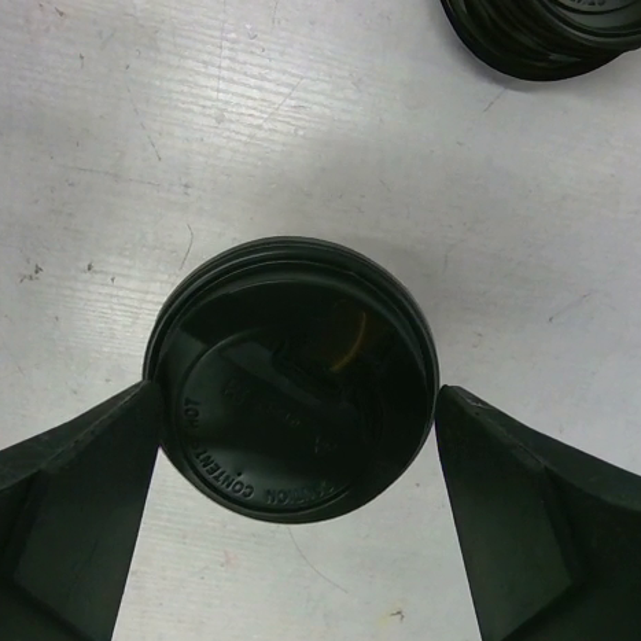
The axial distance from the jaws to the black lid at pixel 293,363 is 5 millimeters.
The left/right displacement of the black lid at pixel 293,363 relative to the tool tip is 1 millimeter left.
